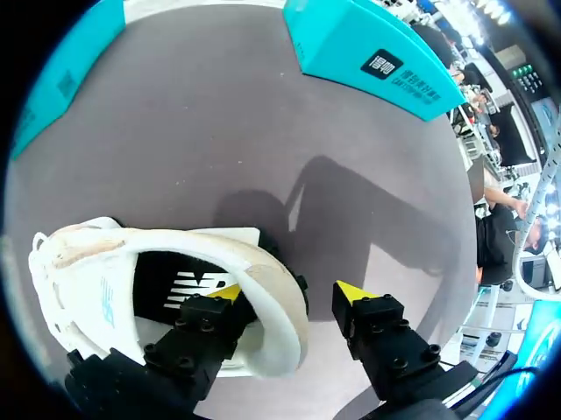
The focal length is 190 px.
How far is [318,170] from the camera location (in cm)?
19.9

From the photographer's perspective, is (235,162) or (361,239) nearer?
(235,162)

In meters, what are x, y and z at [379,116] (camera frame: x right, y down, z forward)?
(0.149, -0.168, 0.258)

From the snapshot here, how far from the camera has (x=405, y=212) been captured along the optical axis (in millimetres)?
246

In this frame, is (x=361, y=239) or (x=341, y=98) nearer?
(x=361, y=239)

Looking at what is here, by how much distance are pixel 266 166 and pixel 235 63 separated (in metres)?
0.166

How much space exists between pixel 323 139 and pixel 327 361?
0.278 meters

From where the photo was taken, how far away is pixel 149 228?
0.434ft

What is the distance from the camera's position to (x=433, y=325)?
0.265 m

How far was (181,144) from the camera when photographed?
15.0cm

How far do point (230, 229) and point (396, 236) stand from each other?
21.8 cm

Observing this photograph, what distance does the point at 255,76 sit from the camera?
0.186 meters

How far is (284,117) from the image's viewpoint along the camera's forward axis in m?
0.192

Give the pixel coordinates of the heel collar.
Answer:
[263, 261]

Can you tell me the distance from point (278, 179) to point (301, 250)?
74 mm

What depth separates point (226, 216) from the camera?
160 mm

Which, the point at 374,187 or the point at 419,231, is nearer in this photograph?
the point at 374,187

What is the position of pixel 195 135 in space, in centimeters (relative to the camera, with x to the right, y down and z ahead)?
(-9.8, -8.1, 15.6)
